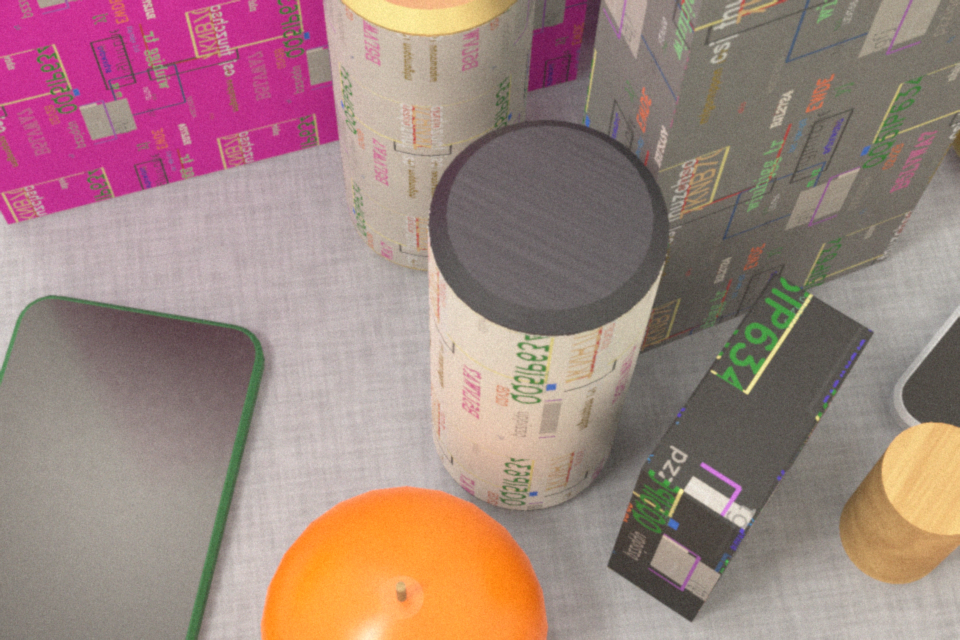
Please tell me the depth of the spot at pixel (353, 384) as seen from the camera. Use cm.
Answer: 47.4
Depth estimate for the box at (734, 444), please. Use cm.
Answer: 37.6
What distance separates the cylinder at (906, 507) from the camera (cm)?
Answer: 41.1
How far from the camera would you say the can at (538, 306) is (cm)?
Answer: 33.9
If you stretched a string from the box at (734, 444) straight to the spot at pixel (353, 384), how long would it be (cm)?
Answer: 13.9
